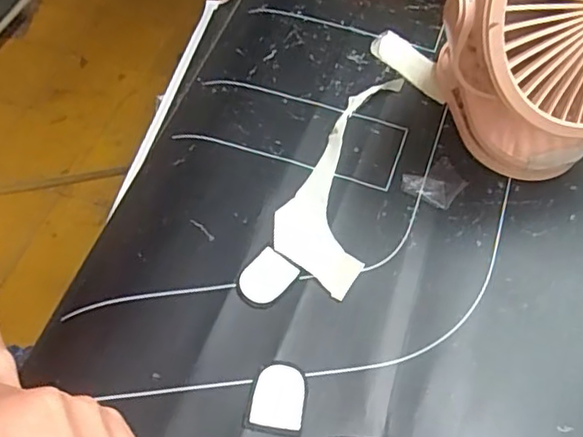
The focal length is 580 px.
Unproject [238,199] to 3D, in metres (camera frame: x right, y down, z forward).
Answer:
(-0.030, -0.011, 0.345)

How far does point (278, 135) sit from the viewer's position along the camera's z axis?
370 millimetres

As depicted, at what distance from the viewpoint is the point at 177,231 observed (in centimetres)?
33.4

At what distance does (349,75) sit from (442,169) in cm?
9.7

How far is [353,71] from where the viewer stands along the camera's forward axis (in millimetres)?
401

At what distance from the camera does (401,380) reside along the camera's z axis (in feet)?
0.94

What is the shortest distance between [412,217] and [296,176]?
74 millimetres

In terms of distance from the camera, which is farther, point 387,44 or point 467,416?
point 387,44

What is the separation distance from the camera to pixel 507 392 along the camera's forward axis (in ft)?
0.92

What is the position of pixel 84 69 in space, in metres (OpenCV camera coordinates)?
(-0.480, -0.347, 1.402)

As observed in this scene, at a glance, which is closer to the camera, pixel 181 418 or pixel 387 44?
pixel 181 418

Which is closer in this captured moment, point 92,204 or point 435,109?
point 435,109

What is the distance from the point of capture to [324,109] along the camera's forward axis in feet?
1.25

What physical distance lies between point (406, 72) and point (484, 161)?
0.286ft

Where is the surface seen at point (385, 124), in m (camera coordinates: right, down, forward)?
(0.062, -0.061, 0.376)

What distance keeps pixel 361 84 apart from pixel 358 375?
0.646 ft

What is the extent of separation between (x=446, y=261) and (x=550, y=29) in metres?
0.13

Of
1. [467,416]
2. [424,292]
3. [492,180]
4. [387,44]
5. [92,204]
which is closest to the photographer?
[467,416]

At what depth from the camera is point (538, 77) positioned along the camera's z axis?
272 mm

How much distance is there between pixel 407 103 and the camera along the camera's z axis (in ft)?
1.27

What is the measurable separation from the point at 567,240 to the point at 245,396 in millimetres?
202

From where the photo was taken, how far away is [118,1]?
4.784 feet

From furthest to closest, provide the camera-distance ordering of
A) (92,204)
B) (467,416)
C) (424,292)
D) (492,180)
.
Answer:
(92,204), (492,180), (424,292), (467,416)
